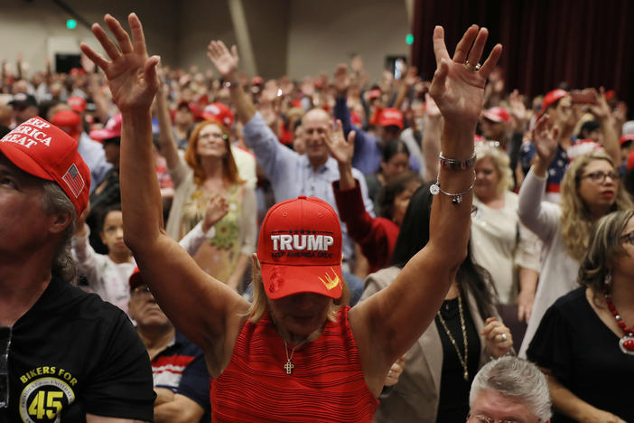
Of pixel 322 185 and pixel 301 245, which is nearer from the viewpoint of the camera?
pixel 301 245

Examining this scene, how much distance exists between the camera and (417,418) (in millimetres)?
2189

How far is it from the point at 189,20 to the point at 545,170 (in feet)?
45.4

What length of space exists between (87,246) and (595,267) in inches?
73.6

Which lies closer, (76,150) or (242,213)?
(76,150)

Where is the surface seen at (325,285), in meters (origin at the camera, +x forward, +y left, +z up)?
(1.45, -0.02, -0.15)

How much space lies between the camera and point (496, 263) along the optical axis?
3486 mm

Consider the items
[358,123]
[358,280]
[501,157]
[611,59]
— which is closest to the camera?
[358,280]

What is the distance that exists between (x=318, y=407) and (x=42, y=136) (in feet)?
2.53

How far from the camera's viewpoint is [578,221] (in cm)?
304

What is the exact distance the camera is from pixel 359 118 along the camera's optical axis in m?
8.61

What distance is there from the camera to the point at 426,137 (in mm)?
3857

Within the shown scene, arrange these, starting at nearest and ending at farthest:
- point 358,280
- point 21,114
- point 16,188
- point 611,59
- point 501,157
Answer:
point 16,188, point 358,280, point 501,157, point 21,114, point 611,59

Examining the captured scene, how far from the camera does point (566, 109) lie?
17.3 ft

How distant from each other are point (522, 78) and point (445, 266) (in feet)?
46.1

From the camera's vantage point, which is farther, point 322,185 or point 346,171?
point 322,185

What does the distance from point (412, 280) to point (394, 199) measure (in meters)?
2.12

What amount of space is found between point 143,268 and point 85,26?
354 centimetres

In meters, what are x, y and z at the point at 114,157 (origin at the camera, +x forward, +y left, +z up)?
(4.84, 1.37, 0.36)

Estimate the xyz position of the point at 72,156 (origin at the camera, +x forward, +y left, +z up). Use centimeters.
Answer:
(148, 50, 11)

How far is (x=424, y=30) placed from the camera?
16.0 metres

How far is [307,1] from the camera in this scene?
67.2 feet

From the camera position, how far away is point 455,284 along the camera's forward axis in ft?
7.84
